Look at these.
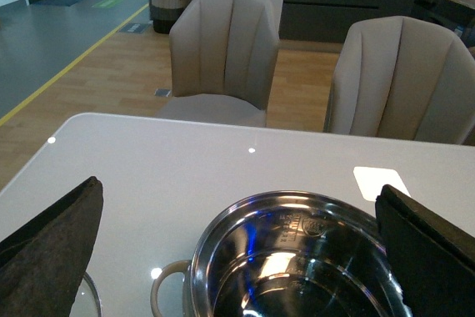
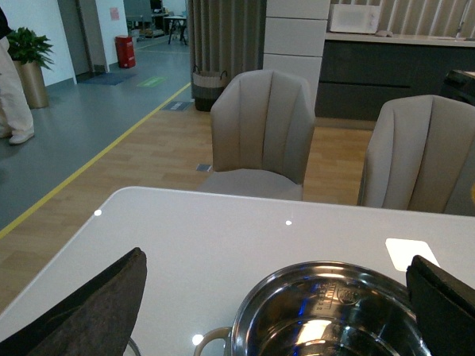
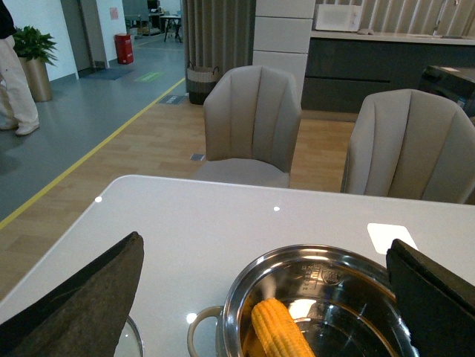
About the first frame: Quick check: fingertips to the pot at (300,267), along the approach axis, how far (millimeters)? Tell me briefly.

183 mm ahead.

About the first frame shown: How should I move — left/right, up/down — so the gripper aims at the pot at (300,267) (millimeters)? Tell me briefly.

About 104 mm to the right and 287 mm down.

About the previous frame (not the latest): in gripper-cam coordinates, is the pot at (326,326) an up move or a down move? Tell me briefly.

Looks like down.

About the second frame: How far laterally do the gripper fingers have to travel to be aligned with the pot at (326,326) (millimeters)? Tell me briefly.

It comes to 94 mm to the right.

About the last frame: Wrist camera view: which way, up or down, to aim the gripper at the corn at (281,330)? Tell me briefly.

Looks like down.

